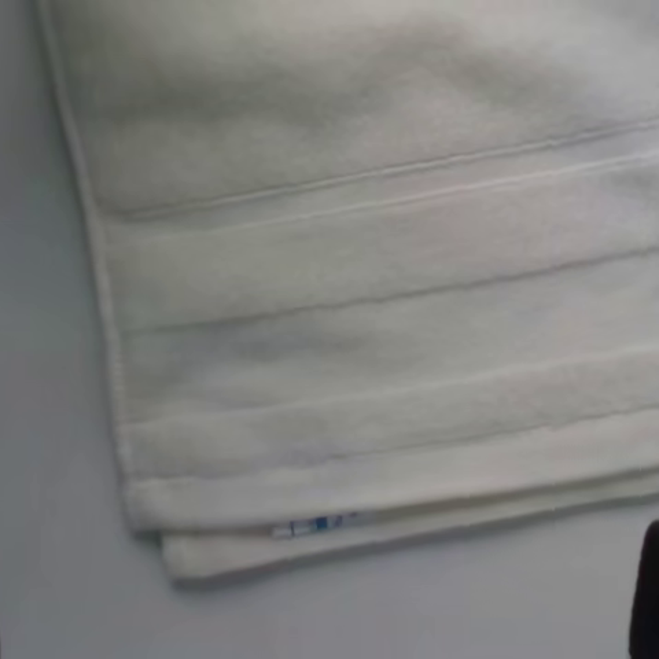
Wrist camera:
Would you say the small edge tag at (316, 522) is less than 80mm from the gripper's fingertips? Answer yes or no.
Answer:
No.
